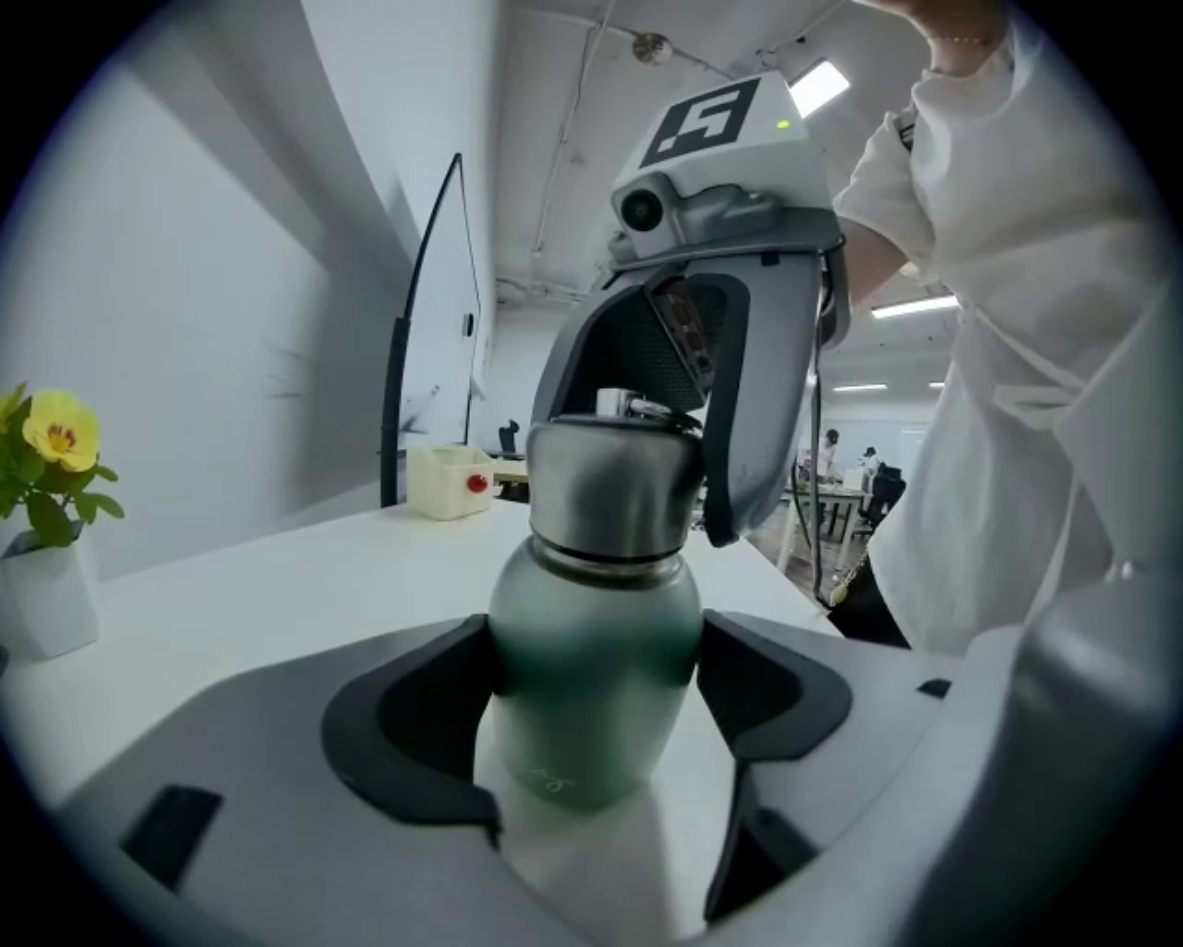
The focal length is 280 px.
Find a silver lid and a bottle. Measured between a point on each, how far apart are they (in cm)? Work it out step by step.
Silver lid: at (614, 485), depth ≈ 7.6 cm
Bottle: at (594, 609), depth ≈ 7.8 cm
Difference across the image ≈ 3.7 cm
Depth difference = 7.8 − 7.6 = 0.2 cm
Straight-line distance = √(difference across the image² + depth difference²) = √(3.7² + 0.2²) = 3.7 cm
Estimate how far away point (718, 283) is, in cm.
7.9
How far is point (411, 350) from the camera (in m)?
0.604
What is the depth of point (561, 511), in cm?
8.2
